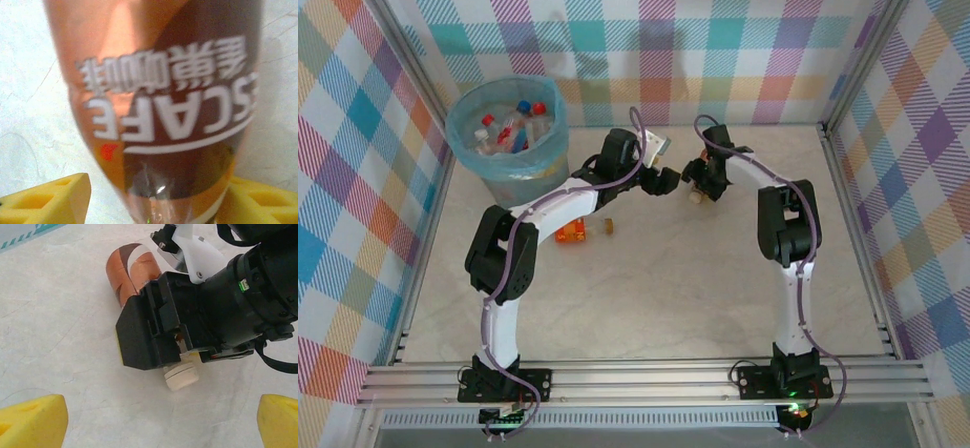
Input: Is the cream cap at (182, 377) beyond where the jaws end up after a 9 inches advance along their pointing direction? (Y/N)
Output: N
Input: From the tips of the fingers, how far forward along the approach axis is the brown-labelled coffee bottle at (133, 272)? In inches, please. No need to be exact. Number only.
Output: 7
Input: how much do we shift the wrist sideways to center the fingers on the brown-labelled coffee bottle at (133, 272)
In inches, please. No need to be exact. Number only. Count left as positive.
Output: +1
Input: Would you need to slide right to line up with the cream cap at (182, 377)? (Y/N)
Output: Y
